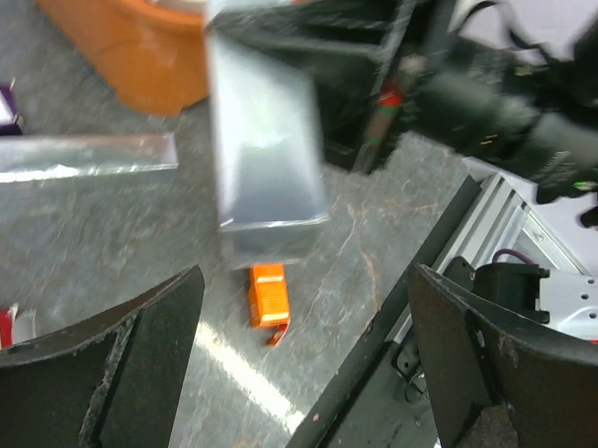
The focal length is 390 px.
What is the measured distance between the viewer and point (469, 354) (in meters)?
0.092

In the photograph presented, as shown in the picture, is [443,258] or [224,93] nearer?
[224,93]

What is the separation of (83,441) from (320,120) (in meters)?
0.174

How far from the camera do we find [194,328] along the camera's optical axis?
13.8 centimetres

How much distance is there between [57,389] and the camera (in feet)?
0.211

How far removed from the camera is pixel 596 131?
0.601 ft

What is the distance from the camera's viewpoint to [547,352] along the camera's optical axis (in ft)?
0.217

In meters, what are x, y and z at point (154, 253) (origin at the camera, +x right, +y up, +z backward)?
(-0.145, -0.029, -0.392)

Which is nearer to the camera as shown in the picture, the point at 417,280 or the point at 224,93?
the point at 417,280

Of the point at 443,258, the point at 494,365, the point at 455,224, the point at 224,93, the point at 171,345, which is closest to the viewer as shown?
the point at 494,365

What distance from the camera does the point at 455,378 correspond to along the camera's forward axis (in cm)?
10.1

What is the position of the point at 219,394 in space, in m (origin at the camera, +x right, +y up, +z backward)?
(-0.076, -0.165, -0.373)

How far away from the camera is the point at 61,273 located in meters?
0.353

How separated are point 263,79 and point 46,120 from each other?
0.328 m

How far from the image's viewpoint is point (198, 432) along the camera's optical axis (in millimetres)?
355

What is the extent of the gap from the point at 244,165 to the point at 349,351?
1.152 ft

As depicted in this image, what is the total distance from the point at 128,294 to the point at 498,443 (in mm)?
356

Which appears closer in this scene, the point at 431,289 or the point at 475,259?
the point at 431,289

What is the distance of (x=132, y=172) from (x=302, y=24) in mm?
249

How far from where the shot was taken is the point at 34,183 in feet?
1.114

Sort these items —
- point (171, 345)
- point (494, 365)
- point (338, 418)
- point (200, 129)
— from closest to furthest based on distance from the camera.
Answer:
point (494, 365) < point (171, 345) < point (338, 418) < point (200, 129)

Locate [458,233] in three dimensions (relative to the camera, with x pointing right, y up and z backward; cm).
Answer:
(24.4, -1.4, -58.6)

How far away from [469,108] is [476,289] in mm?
283
